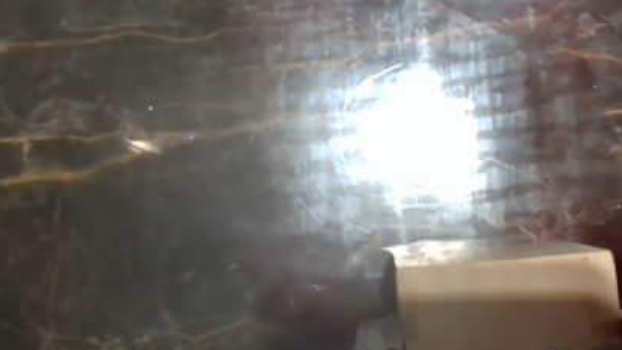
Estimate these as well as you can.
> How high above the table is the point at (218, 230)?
It's 0.0 cm up.
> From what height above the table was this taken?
It's 24.5 cm up.
